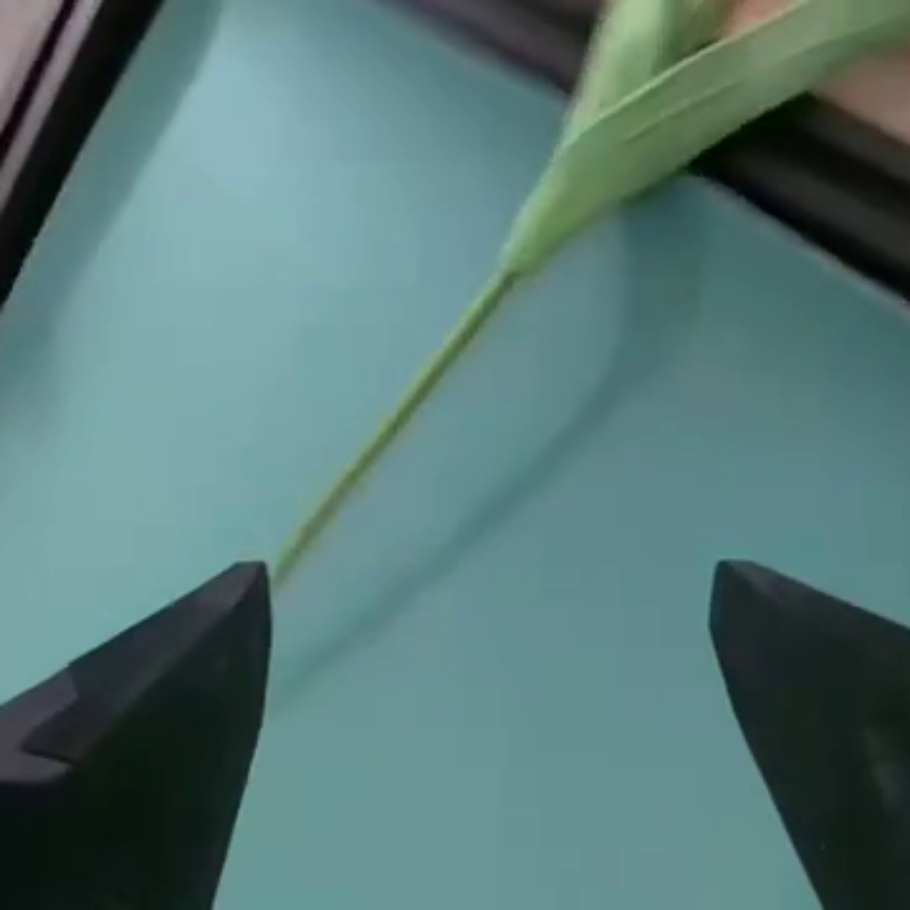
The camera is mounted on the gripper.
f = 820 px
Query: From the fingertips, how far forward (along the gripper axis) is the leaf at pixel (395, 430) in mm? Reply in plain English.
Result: Looks like 111 mm.
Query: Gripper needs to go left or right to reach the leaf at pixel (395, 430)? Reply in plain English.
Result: Left for the leaf at pixel (395, 430).
